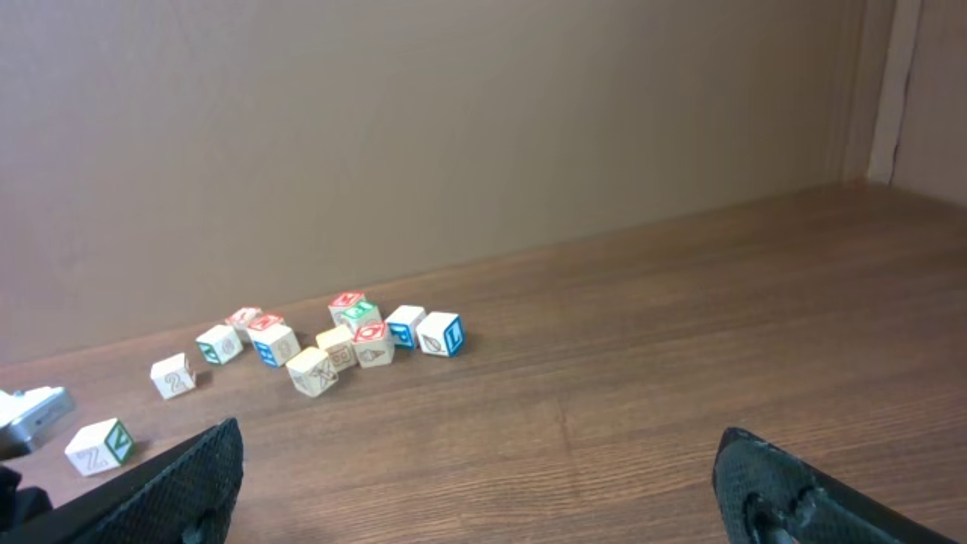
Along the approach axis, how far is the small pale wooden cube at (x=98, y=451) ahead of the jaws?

22.6 cm

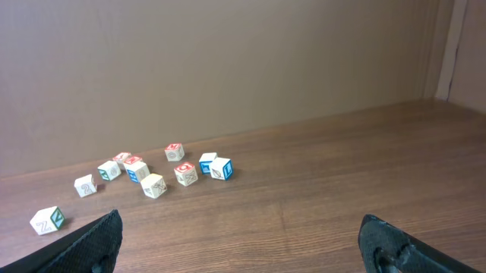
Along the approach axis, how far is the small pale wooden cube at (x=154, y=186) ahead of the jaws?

28.6 cm

